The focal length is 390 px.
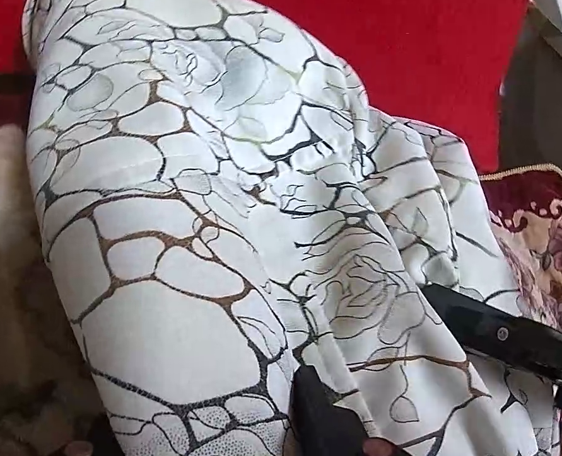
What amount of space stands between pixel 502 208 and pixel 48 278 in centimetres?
73.7

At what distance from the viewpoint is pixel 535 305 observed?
49.7 centimetres

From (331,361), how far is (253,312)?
4.2cm

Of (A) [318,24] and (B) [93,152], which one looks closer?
(B) [93,152]

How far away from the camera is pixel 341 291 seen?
15.3cm

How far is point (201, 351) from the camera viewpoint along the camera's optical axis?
8.9 centimetres

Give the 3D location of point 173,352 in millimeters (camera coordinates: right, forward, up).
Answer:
(-25, 86, -29)

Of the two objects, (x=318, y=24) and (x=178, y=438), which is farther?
(x=318, y=24)

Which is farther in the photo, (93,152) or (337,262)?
(337,262)

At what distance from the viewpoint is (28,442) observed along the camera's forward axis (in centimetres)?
11.3

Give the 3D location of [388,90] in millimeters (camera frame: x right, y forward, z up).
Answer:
(147, 484, 186)

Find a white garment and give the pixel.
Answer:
[225,234]

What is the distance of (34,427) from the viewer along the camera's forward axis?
118 mm

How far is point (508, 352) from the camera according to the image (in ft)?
0.39

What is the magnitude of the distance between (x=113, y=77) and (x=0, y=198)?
103 millimetres

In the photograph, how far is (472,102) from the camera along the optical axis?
1.985 ft

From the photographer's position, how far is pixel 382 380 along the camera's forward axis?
5.10 inches

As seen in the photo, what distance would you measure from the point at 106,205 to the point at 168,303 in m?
0.04
